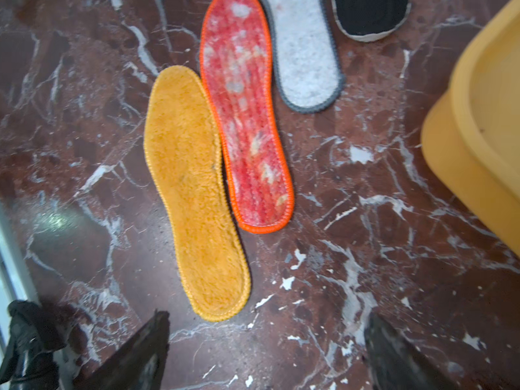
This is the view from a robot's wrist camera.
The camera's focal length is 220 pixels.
How far would my fingertips travel in a straight line to get to the fluffy yellow-orange insole at [182, 136] (centimeters)?
Answer: 18.5 centimeters
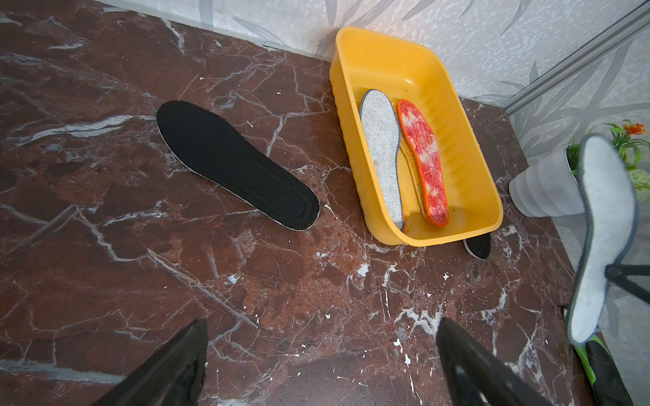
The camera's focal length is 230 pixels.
How far would my fingertips travel in a straight line to get to the black insole at [204, 141] (centimeters)?
Answer: 27.7 centimeters
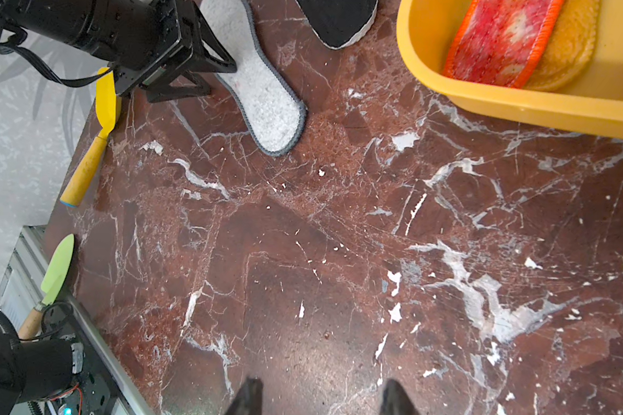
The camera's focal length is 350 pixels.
How far would my fingertips travel in a straight line to get to the yellow box at [613, 104] (centimeters)?
Answer: 16.6 centimeters
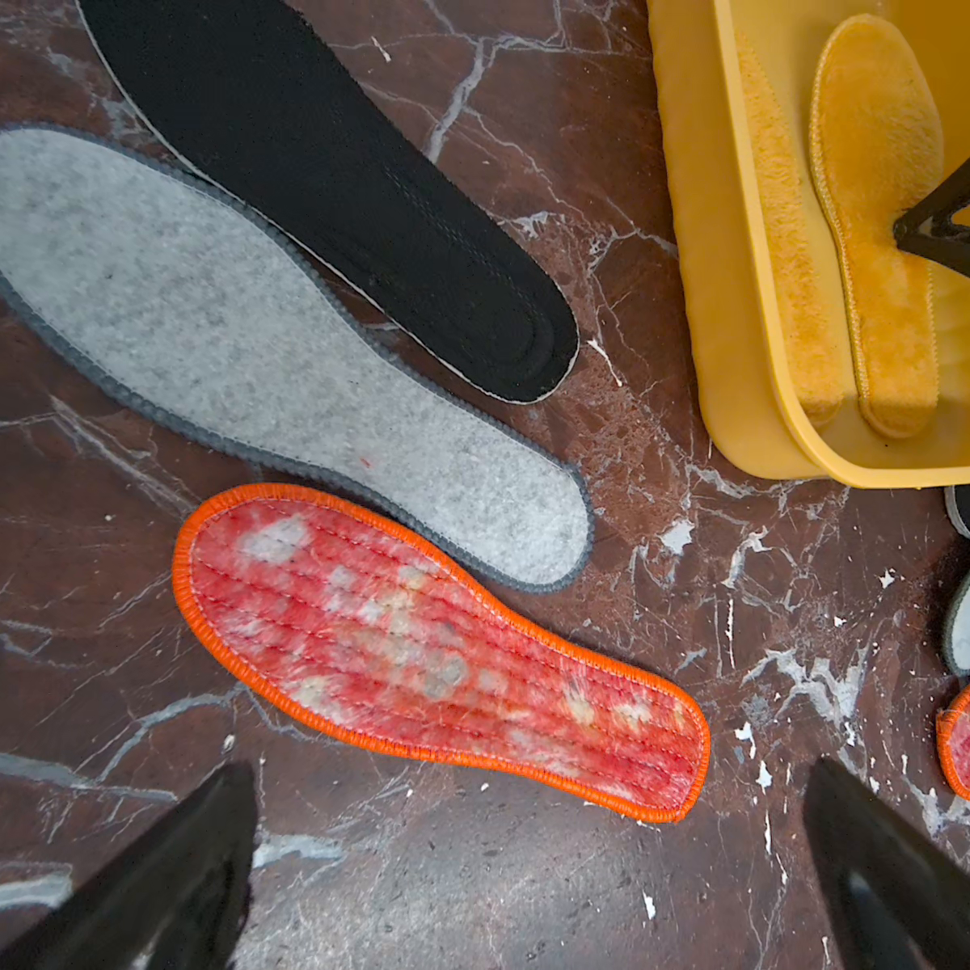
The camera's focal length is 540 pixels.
How far would my fingertips travel in a straight line to get to the light grey felt insole at [151, 280] (centimeters)?
Answer: 20.6 centimeters
